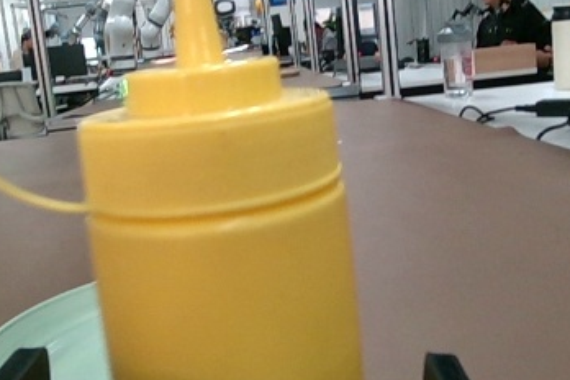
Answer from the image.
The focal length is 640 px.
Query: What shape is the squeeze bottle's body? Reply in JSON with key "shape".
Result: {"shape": "cylindrical"}
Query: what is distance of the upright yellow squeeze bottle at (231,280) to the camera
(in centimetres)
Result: approximately 12.8cm
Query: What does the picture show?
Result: A yellow squeeze bottle stands close to the camera on a brown table beside a pale green plate, with a robot arm and lab equipment in the background.
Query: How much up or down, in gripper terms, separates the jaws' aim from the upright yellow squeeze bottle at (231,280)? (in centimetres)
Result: up: 3.4cm
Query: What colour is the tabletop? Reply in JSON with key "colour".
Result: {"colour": "brown"}
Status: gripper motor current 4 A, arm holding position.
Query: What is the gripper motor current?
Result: The gripper motor current is 4 A.
